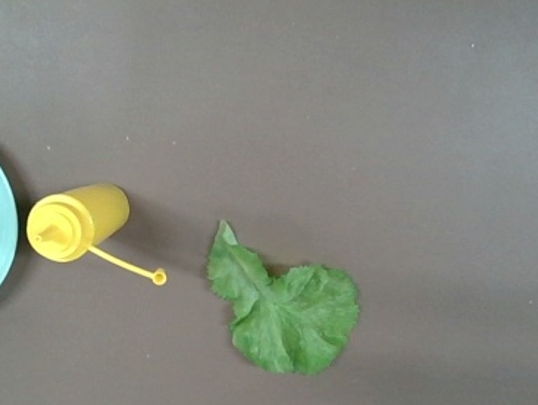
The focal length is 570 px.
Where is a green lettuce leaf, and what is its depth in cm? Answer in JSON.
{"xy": [294, 323], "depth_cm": 54.1}
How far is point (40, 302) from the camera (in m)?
0.56
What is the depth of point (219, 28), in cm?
50.0
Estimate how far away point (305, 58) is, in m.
0.50
